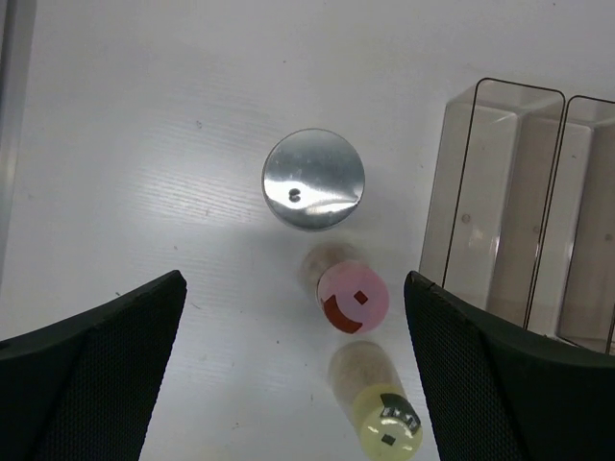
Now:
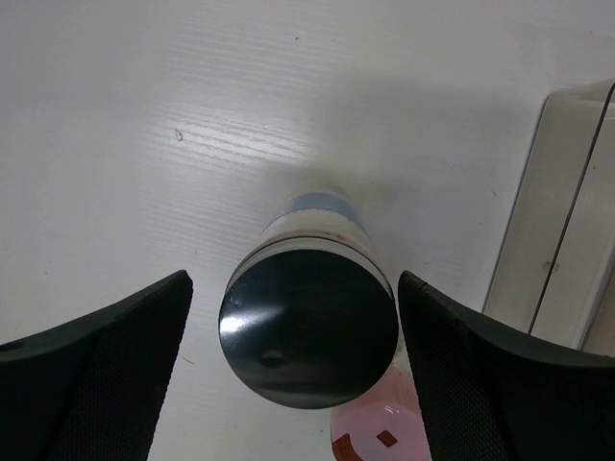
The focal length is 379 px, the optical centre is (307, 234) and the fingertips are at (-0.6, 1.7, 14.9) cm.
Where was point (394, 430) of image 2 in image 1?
[365, 290]
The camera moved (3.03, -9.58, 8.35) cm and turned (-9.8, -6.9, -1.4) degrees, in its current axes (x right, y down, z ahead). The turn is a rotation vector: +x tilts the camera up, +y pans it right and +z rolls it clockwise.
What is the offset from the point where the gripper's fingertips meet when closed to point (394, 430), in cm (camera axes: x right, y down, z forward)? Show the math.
In image 1: (365, 290)
Lens distortion: small
Corrected for the turn = (365, 290) rotated by (9.8, 6.9, 1.4) degrees = (411, 227)
Shift in y = 227 - 430 = -203 px
Pixels from centre = 227 - 234 = -7 px
Depth = (focal length * move down - pixels from centre * move ahead) / shift = (379 * (-9.58) - (-7) * 8.35) / (-203) = (-3630.82 - (-58.45)) / (-203) = -3572.37 / (-203) = 17.6 cm
Right of the camera = (x - centre x) * depth / focal length = (394 - 307) * 17.6 / 379 = 4.0 cm
Down from the camera = (y - centre y) * depth / focal length = (430 - 234) * 17.6 / 379 = 9.1 cm
From the fingertips = (right, down, depth) - fingertips = (4.0, 9.1, 17.6) - (-0.6, 1.7, 14.9) = (4.6, 7.4, 2.7) cm
Between the fingers? no
